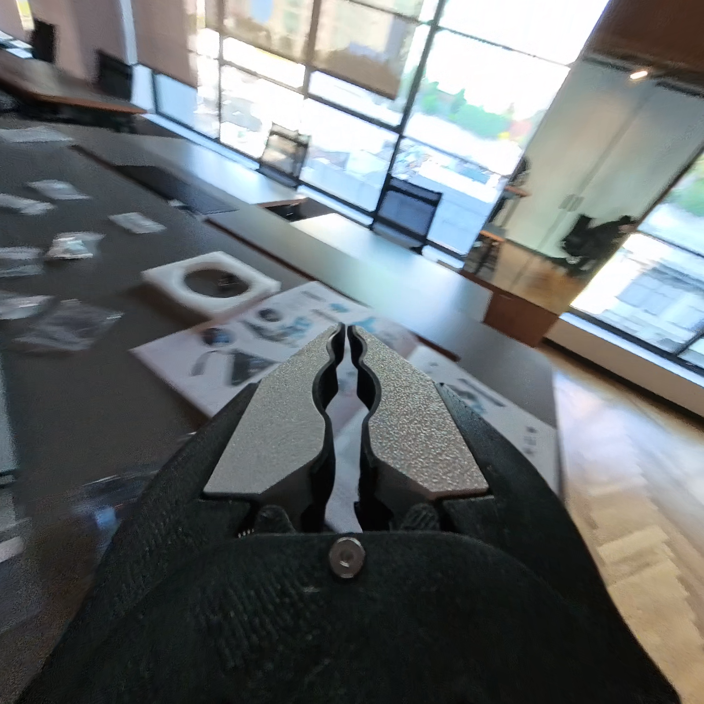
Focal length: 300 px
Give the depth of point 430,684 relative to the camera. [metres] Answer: 0.038 metres
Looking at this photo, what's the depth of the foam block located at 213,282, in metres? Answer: 0.414 metres
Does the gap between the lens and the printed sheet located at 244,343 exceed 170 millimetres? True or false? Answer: true
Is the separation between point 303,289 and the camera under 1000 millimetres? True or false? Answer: true
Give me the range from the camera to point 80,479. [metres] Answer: 0.200 metres
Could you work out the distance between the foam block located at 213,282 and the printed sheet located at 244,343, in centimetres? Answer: 13.4 centimetres
